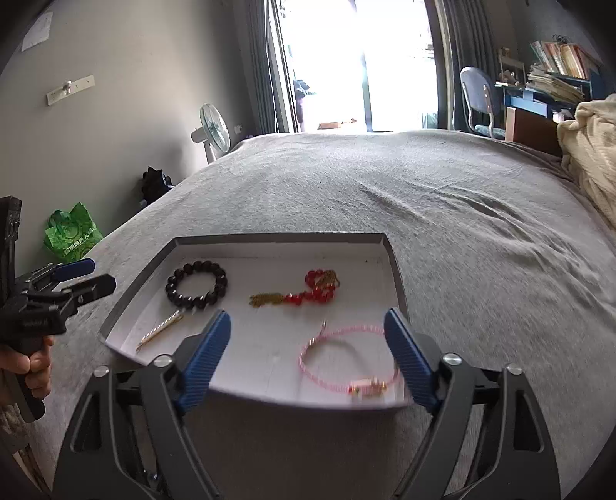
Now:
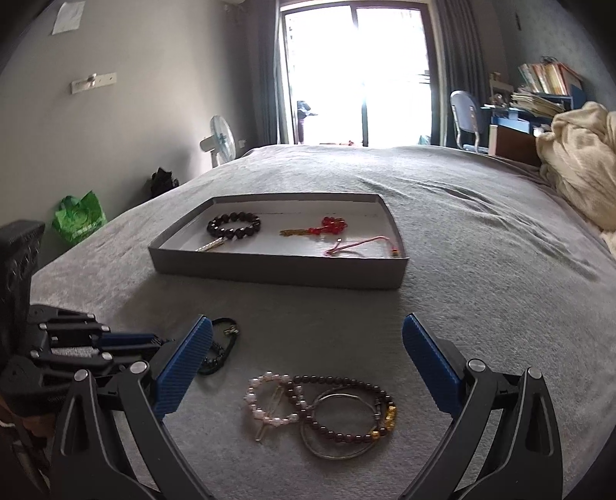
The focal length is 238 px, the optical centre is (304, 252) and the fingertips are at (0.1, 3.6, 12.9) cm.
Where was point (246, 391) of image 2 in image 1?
out of view
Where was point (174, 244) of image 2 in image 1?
[129, 318]
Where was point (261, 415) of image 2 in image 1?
out of view
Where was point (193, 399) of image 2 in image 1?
out of view
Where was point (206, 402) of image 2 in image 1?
out of view
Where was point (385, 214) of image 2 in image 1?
[391, 269]
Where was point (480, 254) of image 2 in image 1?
[512, 332]
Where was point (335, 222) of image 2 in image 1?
[322, 287]
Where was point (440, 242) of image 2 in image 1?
[464, 314]
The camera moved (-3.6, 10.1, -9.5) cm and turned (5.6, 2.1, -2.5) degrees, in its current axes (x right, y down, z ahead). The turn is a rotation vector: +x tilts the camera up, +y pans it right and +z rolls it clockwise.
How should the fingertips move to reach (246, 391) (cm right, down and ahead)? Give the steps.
Match in image 1: out of view, so can't triangulate
Depth by eye ≈ 13.6 cm
Right of the camera ≈ -3.9 cm
Down from the camera ≈ 9.3 cm
From the fingertips = (right, down, depth) − fingertips = (-3.9, 9.3, 13.6) − (0.1, 3.6, 12.9) = (-4.0, 5.7, 0.7) cm
Would closing now pinch that exact spot? no
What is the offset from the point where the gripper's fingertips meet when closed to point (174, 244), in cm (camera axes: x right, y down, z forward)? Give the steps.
Match in image 1: (129, 318)
Lens distortion: too large to triangulate
Depth by eye ≈ 30.0 cm
Right of the camera ≈ -18.4 cm
Down from the camera ≈ -1.1 cm
From the fingertips = (right, down, depth) − fingertips = (-18.4, -1.1, 30.0) − (0.1, 3.6, 12.9) = (-18.5, -4.7, 17.1) cm
Would closing now pinch that exact spot? no
